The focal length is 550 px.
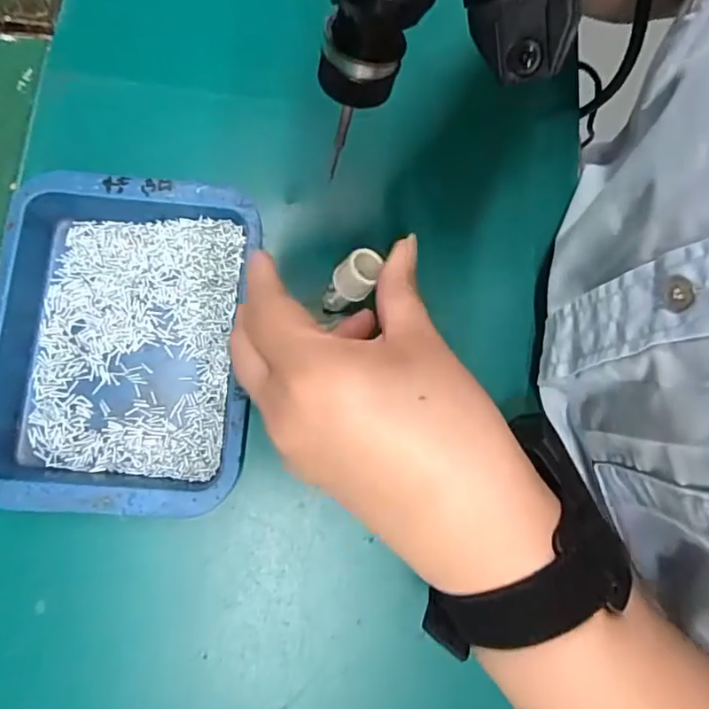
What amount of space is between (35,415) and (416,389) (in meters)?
0.19

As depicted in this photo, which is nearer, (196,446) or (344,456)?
(344,456)

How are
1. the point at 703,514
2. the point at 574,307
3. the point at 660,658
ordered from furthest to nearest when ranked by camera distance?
the point at 574,307
the point at 660,658
the point at 703,514

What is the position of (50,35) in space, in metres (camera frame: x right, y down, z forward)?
(-0.171, -0.179, 0.301)

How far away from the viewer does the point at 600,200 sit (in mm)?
240

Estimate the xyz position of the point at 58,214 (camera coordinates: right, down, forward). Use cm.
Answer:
(-15.2, -7.2, 27.6)

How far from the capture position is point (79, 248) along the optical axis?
27.7 cm

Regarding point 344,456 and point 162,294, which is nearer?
point 344,456

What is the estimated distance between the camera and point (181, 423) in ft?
0.88

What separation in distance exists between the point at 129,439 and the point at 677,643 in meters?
0.25

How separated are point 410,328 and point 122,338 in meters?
0.15

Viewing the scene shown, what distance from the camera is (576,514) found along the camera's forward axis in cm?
20.1

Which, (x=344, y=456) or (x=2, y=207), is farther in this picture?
(x=2, y=207)

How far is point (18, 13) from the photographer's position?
0.985 feet

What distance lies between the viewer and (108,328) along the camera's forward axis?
0.27 metres

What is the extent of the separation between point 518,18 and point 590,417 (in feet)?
0.55

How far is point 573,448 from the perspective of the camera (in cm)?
28.1

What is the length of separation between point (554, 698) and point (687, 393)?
0.398 feet

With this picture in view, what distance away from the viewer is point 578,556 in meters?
0.18

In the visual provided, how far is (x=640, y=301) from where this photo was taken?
208 millimetres

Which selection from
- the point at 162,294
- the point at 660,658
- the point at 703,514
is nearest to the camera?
the point at 703,514

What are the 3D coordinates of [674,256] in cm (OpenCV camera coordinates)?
(11.3, -3.5, 19.3)

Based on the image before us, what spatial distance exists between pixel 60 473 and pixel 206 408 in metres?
0.07
